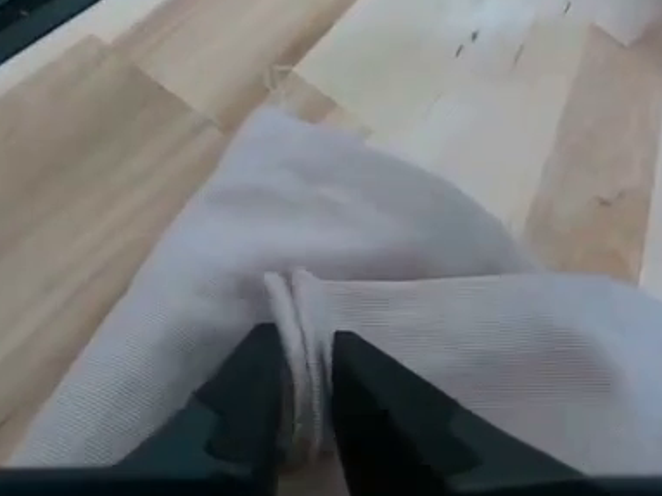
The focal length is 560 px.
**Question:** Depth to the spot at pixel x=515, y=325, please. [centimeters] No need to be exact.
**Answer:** approximately 14 centimeters

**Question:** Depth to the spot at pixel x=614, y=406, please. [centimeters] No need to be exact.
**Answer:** approximately 15 centimeters

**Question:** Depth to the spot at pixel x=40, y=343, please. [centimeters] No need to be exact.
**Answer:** approximately 10 centimeters

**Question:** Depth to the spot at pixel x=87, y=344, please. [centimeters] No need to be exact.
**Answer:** approximately 10 centimeters

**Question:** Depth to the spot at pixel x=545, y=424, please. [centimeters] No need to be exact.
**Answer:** approximately 14 centimeters

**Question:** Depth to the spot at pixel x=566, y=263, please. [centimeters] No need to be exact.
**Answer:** approximately 19 centimeters

